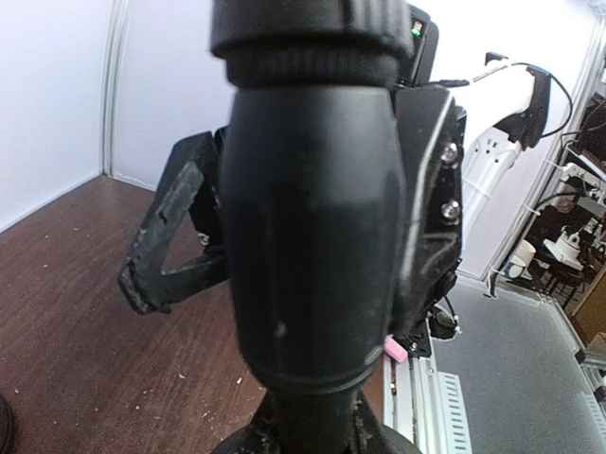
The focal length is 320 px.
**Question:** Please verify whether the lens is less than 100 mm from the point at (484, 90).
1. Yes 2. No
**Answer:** 2

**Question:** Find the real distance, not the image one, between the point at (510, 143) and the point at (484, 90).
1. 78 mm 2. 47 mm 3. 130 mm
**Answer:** 3

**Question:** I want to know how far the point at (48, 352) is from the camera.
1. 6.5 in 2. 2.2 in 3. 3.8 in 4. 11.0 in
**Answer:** 4

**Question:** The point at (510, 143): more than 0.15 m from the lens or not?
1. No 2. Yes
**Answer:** 2

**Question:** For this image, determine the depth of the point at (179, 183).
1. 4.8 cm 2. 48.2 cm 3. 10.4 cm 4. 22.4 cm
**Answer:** 3

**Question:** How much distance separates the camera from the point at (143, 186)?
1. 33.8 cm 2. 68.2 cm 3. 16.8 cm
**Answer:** 2

